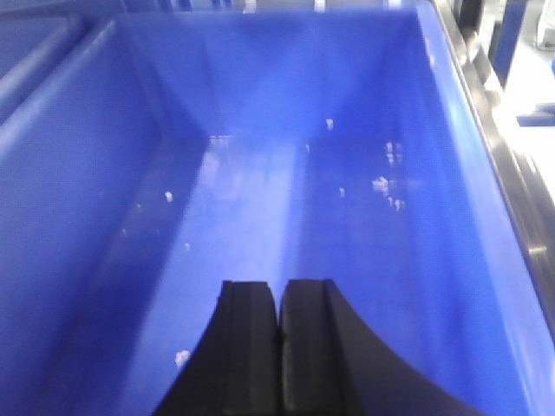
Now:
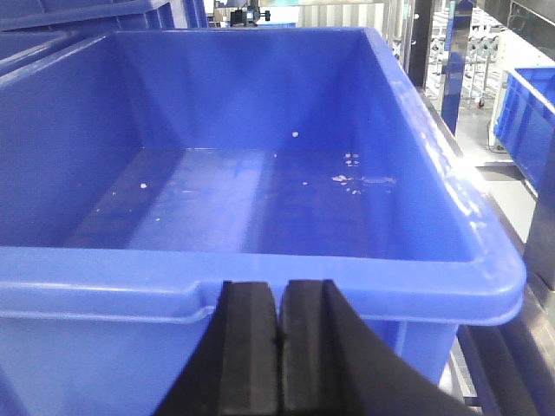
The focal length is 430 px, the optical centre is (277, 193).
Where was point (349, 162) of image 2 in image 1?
[390, 156]
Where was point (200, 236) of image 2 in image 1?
[233, 268]
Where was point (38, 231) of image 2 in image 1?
[68, 283]
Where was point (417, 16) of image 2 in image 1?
out of view
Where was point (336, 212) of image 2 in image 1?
[377, 235]
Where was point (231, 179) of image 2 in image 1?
[262, 185]
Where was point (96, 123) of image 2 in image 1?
[112, 137]
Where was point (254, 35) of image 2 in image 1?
[282, 17]
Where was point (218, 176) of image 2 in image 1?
[246, 179]
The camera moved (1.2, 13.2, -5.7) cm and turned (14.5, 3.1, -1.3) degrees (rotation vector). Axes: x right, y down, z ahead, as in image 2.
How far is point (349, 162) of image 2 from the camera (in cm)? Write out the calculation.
Match in image 1: (390, 156)
Lens distortion: small
With the camera's turn undone = (390, 156) rotated by (-14.5, -3.1, 1.3) degrees = (366, 268)
Disparity in y = 268 − 162 = 106 px
Pixels from centre = 268 − 193 = 75 px
Depth = (focal length × move down − pixels from centre × move ahead) ÷ disparity = (430 × 13.2 − 75 × (-5.7)) ÷ 106 = (5676 − (-427.5)) ÷ 106 = 6103.5 ÷ 106 = 57.6 cm
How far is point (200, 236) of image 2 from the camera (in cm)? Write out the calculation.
Match in image 1: (233, 268)
Lens distortion: small
With the camera's turn undone = (233, 268) rotated by (-14.5, -3.1, 1.3) degrees = (201, 388)
Disparity in y = 388 − 236 = 152 px
Pixels from centre = 388 − 193 = 195 px
Depth = (focal length × move down − pixels from centre × move ahead) ÷ disparity = (430 × 13.2 − 195 × (-5.7)) ÷ 152 = (5676 − (-1111.5)) ÷ 152 = 6787.5 ÷ 152 = 44.7 cm
